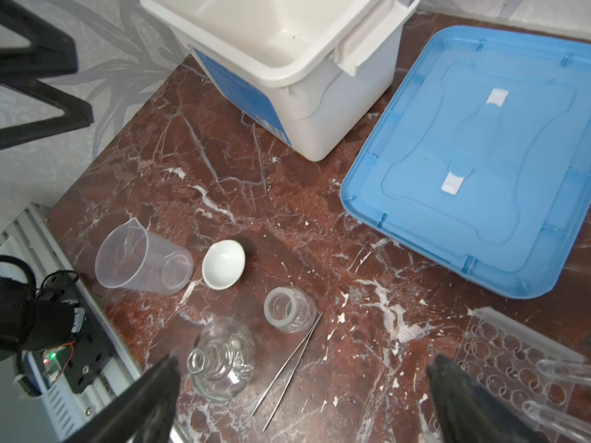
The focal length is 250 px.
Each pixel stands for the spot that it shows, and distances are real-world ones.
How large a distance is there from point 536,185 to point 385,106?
217 millimetres

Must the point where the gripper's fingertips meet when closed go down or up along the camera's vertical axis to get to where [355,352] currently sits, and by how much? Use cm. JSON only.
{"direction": "down", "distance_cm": 8.9}

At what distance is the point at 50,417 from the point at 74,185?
39.3 cm

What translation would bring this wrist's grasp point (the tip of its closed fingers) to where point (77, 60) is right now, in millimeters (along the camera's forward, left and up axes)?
(26, 104, 122)

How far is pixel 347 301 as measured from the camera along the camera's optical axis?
30.5 centimetres

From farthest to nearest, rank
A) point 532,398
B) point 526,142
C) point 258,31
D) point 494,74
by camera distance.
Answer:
point 258,31
point 494,74
point 526,142
point 532,398

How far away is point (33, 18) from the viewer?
0.110m

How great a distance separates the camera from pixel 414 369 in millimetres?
263

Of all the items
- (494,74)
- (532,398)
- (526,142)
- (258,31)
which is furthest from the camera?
(258,31)

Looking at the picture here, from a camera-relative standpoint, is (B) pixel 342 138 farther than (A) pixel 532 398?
Yes

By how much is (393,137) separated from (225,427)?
0.414 m

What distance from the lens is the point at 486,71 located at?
1.164 ft

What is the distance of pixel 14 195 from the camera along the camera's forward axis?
0.529 metres

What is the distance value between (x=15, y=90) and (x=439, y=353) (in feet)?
1.352

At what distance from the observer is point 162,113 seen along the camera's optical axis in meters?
0.537

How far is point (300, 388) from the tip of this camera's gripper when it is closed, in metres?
0.233

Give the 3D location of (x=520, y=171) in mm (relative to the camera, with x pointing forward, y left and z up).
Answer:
(296, -272, 56)

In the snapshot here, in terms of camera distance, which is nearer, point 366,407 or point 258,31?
point 366,407

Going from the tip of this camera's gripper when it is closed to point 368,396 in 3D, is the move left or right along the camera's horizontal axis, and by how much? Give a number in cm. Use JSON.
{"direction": "right", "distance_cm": 7.8}

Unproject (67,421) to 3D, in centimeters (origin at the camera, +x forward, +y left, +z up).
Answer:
(34.9, 31.4, -25.8)

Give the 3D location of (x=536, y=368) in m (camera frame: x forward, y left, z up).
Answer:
(0.232, -0.232, -0.132)

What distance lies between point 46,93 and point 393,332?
0.366m

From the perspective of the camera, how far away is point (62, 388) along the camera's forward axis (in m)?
0.369

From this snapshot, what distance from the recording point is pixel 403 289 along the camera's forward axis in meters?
0.293

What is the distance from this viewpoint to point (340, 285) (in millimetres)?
315

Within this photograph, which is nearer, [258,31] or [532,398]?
[532,398]

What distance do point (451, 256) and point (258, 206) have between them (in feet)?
0.877
